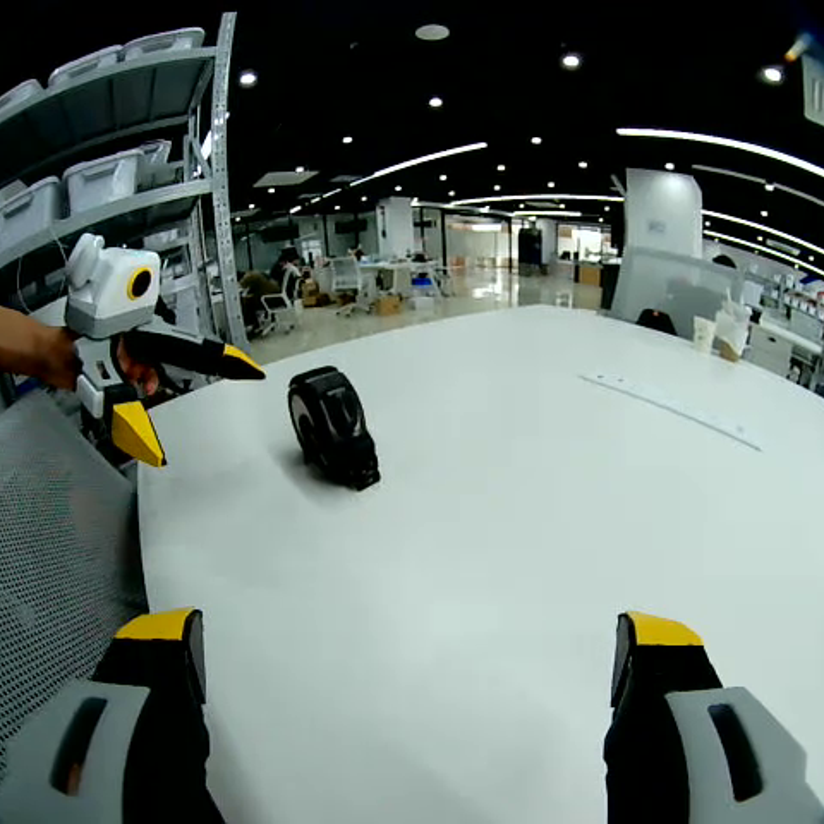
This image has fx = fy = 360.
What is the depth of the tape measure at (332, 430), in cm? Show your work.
Actual size ≈ 10.6 cm
Opposite edges: (312, 369), (351, 488)
Size in pixels = √((351 − 312)² + (488 − 369)²) = 125 px
Distance = focal length × actual size ÷ size in pixels = 360 × 10.6 ÷ 125 = 30.5 cm
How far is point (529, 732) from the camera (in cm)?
11.7
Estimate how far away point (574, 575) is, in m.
0.195
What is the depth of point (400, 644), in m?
0.171
